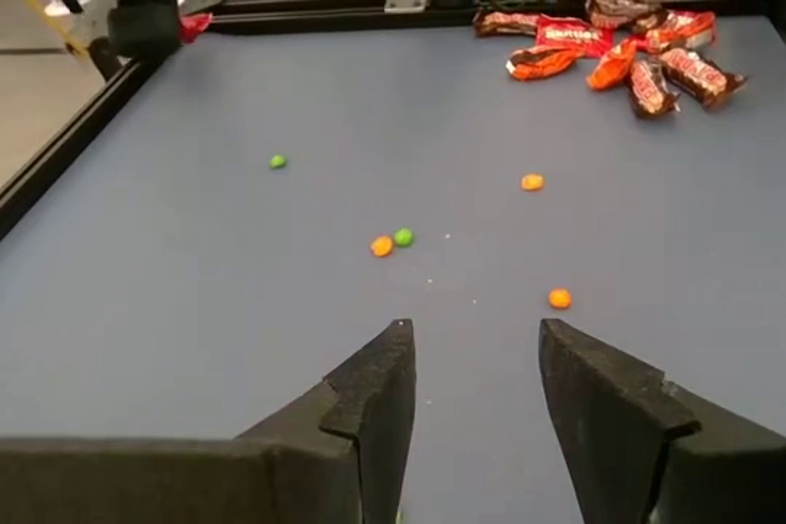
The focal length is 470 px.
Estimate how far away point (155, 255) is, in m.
0.376
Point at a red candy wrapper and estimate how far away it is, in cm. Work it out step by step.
Pixel: (711, 85)
Opposite edges: (659, 60), (731, 95)
Span in pixels = √((731 − 659)² + (95 − 60)²) = 80 px
Actual span ≈ 7.7 cm
Depth = focal length × actual span ÷ span in pixels = 470 × 7.7 ÷ 80 = 45.2 cm
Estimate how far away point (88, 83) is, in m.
2.405
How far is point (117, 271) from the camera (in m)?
0.369
